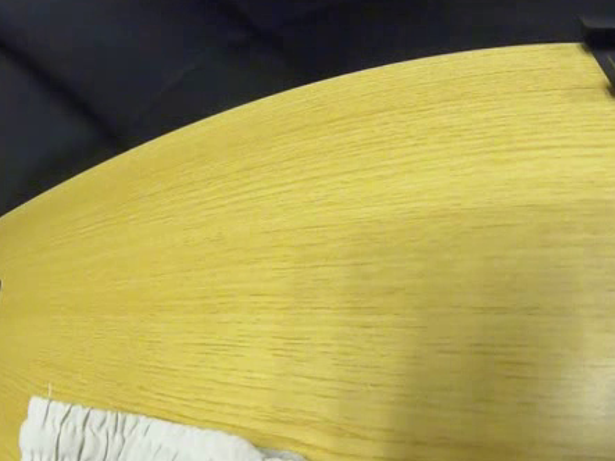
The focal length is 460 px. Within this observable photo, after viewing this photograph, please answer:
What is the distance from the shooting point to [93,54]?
0.48 metres

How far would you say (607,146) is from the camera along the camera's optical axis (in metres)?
0.14

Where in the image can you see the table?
(403, 283)

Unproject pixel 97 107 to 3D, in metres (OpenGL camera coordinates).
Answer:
(-0.271, 0.206, -0.542)

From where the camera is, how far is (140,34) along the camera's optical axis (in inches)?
18.67

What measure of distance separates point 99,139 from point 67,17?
21.9cm

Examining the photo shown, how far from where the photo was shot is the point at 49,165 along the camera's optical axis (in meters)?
0.58

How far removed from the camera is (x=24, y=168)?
0.56m

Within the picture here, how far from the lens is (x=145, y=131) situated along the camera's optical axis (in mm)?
587

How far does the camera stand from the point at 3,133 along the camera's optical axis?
1.688 ft

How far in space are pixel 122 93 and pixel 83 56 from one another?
8.3 cm

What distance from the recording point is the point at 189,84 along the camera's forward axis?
1.772 ft

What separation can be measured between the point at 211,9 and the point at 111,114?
8.53 inches

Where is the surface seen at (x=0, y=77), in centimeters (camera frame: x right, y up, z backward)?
(-38.2, 26.4, -45.8)
